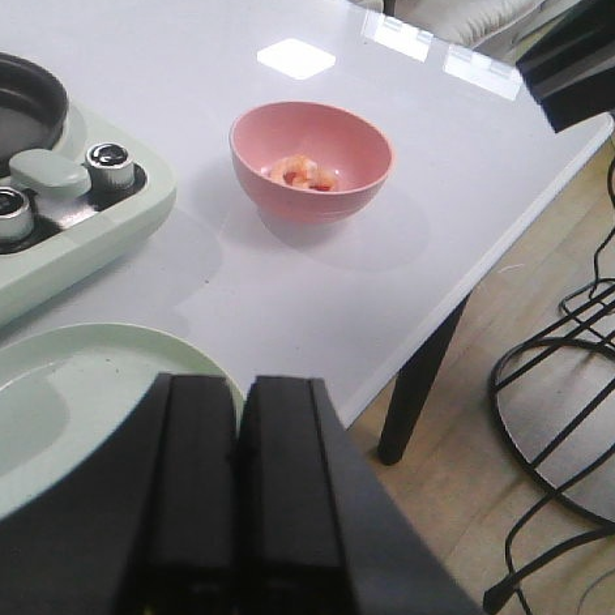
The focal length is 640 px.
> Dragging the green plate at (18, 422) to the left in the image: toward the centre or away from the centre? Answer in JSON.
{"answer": "away from the centre"}
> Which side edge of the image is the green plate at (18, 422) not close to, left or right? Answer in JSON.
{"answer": "right"}
